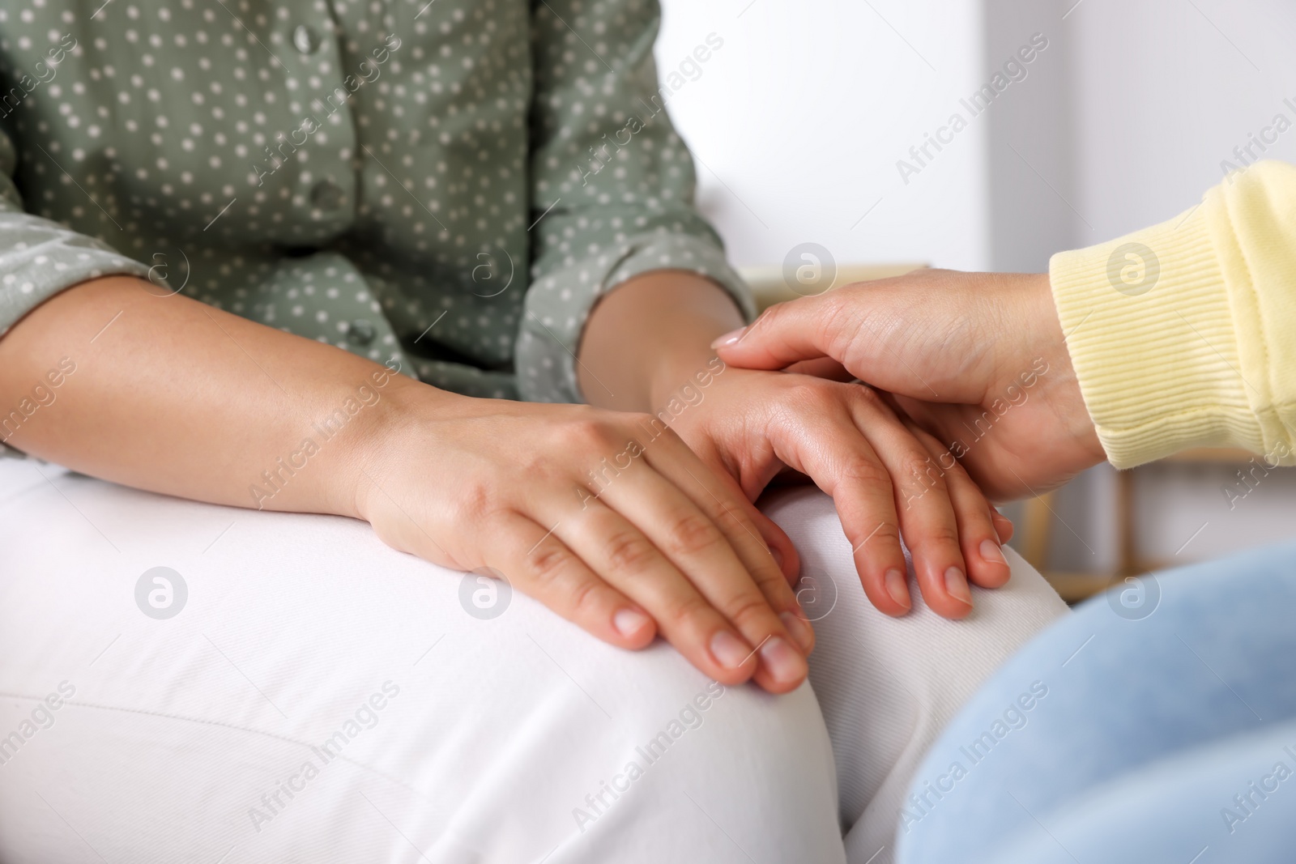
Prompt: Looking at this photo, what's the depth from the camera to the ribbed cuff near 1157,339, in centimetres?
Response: 44.5 cm

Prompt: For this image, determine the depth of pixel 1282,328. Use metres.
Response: 0.415 m

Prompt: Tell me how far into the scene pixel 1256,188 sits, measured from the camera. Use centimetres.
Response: 43.6 cm

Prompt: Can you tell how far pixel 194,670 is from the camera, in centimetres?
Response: 39.2 cm

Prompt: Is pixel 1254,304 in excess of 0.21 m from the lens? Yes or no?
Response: yes

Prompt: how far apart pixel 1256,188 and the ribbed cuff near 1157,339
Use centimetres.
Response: 5.8 cm

